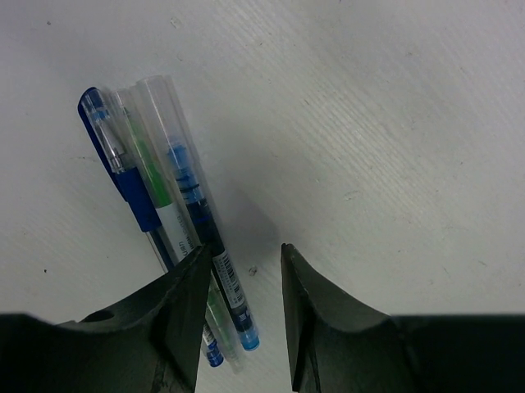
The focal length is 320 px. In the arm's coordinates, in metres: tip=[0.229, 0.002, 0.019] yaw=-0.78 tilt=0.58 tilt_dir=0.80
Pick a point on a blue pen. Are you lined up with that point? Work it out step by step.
Blue pen: pixel (156, 98)
Spot straight below the gripper: (250, 242)
Error right in the picture: about -0.041 m
Error up in the picture: about 0.067 m
Picture right, in the arm's axes = (cos(yaw), sin(yaw)) = (cos(-0.78), sin(-0.78)) = (0.711, -0.703)
Picture up, in the arm's axes = (-sin(yaw), cos(yaw)) = (0.703, 0.711)
Move = error right * picture right + error up * picture up = -0.041 * (0.711, -0.703) + 0.067 * (0.703, 0.711) = (0.018, 0.076) m
New position = tip + move = (0.229, 0.002) + (0.018, 0.076) = (0.247, 0.078) m
Length of the move = sqrt(0.018^2 + 0.076^2) = 0.078 m
Lined up (within 0.02 m)? 0.078 >= 0.02, so no
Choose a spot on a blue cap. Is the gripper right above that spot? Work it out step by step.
Blue cap: pixel (248, 337)
Spot straight below the gripper: (250, 242)
Error right in the picture: about -0.002 m
Error up in the picture: about -0.051 m
Picture right, in the arm's axes = (cos(yaw), sin(yaw)) = (cos(-0.78), sin(-0.78)) = (0.711, -0.703)
Picture up, in the arm's axes = (-sin(yaw), cos(yaw)) = (0.703, 0.711)
Move = error right * picture right + error up * picture up = -0.002 * (0.711, -0.703) + (-0.051) * (0.703, 0.711) = (-0.037, -0.035) m
New position = tip + move = (0.229, 0.002) + (-0.037, -0.035) = (0.192, -0.033) m
Length of the move = sqrt((-0.037)^2 + (-0.035)^2) = 0.051 m
Lined up (within 0.02 m)? 0.051 >= 0.02, so no
